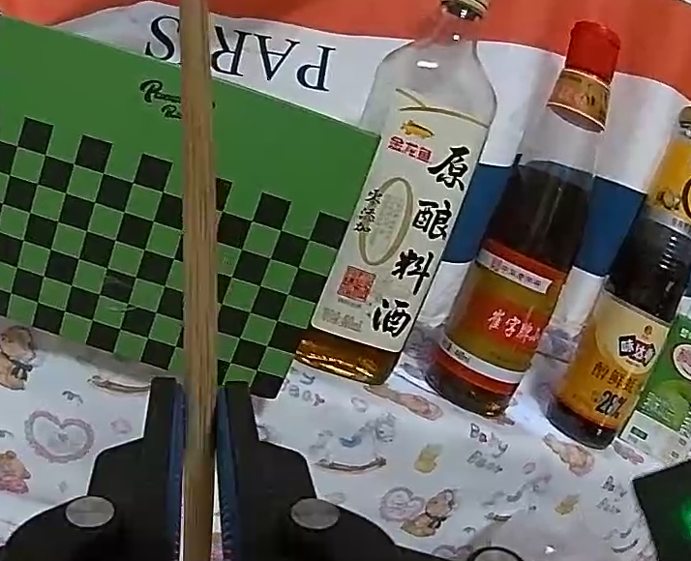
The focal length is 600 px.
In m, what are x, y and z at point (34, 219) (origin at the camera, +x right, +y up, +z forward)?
(-0.129, 0.025, 0.224)

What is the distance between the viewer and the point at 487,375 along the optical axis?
36.2 centimetres

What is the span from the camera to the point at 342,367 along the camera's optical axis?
33.7 centimetres

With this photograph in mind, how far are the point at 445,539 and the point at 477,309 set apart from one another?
14.8 centimetres

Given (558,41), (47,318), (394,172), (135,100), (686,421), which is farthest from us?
(686,421)

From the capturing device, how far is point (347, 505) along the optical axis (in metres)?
0.331

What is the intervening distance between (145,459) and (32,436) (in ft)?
0.743

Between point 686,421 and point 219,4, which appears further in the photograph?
point 686,421

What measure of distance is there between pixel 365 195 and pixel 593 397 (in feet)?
0.716

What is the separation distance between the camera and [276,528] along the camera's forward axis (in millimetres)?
82

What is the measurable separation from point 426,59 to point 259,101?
120mm

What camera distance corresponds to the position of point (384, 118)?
0.306 meters

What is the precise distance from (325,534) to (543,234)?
11.94 inches

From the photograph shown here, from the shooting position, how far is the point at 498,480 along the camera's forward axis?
353 mm

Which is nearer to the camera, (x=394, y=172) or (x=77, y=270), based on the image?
(x=77, y=270)

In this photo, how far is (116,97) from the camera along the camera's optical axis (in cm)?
21.7

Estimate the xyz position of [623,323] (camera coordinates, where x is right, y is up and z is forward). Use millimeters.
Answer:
(193, -31, 376)

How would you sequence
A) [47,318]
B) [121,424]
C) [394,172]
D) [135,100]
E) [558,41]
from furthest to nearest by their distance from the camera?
[558,41], [394,172], [121,424], [47,318], [135,100]

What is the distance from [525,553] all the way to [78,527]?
36.9 centimetres

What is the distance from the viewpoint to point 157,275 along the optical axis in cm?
24.4

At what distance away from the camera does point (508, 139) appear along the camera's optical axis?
13.98 inches

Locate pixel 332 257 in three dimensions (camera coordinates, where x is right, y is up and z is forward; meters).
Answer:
(-0.006, 0.010, 0.260)
